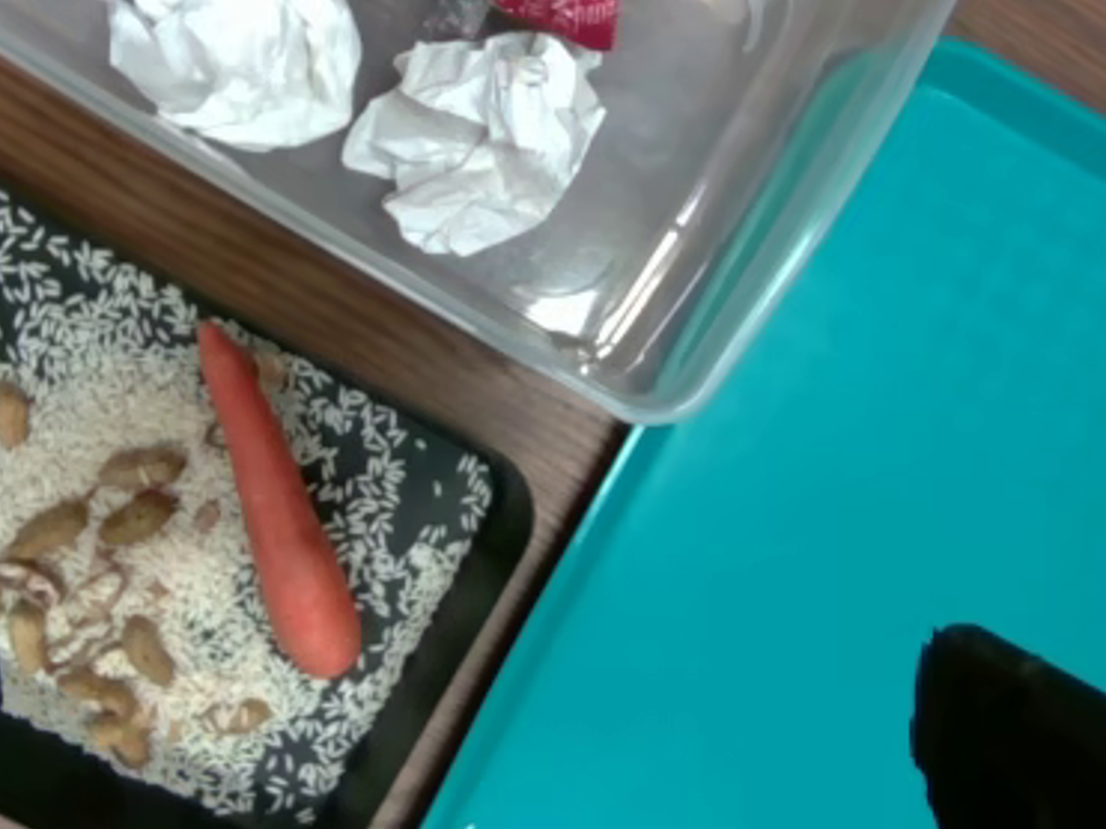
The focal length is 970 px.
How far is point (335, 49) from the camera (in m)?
0.324
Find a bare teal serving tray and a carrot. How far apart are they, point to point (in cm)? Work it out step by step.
Bare teal serving tray: at (1047, 436), depth ≈ 36.8 cm
Carrot: at (299, 574), depth ≈ 32.8 cm
Difference across the image ≈ 28.2 cm
Depth difference = 36.8 - 32.8 = 4.0 cm
Total distance = √(difference across the image² + depth difference²) = √(28.2² + 4.0²) = 28.5 cm
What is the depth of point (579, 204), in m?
0.354
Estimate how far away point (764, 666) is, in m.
0.367
